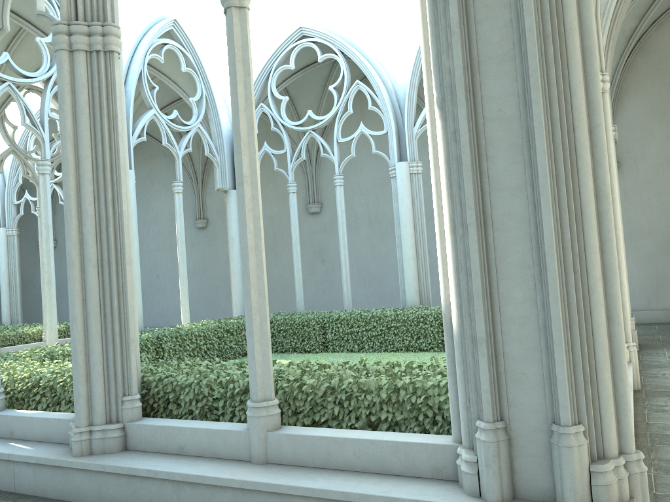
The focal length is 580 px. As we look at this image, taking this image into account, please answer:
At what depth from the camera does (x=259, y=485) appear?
3896 millimetres

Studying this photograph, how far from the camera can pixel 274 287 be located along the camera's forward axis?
19294mm

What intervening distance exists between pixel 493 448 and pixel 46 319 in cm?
872

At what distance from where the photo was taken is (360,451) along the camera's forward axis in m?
3.94

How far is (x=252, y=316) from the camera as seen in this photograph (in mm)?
4348

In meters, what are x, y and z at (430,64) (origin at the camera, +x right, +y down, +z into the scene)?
(0.62, -1.21, 3.77)

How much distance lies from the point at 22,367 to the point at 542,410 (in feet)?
19.3

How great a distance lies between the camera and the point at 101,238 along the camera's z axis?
5026mm

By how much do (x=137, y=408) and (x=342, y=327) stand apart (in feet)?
24.8

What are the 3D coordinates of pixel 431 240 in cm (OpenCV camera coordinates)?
(280, -31, 1686)

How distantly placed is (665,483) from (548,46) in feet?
10.8

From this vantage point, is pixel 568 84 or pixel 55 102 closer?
pixel 568 84

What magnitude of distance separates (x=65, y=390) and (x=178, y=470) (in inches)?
99.2

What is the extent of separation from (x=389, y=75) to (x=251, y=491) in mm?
11307

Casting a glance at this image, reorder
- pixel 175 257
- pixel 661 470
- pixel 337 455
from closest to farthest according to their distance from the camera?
pixel 337 455, pixel 661 470, pixel 175 257

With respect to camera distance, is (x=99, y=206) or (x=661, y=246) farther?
(x=661, y=246)

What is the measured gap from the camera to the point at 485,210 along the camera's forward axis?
339 centimetres

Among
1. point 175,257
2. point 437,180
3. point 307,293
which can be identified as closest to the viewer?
point 437,180

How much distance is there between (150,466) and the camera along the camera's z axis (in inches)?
174

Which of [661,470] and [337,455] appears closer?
[337,455]

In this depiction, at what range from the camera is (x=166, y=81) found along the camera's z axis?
47.2ft

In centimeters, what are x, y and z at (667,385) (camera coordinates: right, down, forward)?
(423, 172, 738)

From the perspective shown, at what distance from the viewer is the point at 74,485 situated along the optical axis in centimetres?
477
